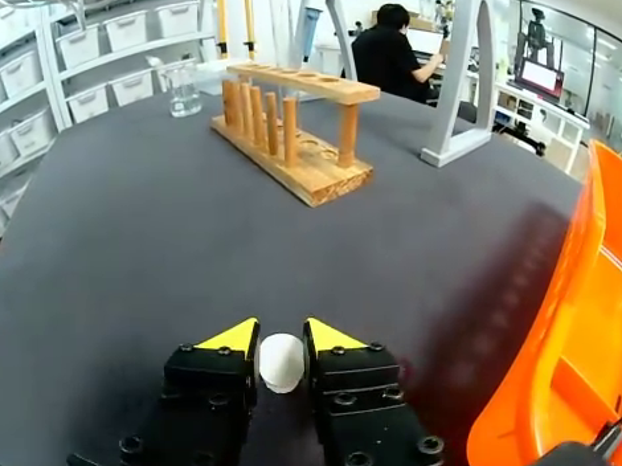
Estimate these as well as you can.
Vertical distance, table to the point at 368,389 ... 1.9 inches
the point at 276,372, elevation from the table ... 1.2 inches
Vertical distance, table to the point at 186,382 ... 2.0 inches
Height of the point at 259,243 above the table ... 0.0 inches
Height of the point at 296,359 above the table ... 1.2 inches
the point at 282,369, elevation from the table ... 1.2 inches
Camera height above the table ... 5.0 inches
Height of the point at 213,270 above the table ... 0.0 inches
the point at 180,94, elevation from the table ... 1.6 inches
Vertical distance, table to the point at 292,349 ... 1.3 inches
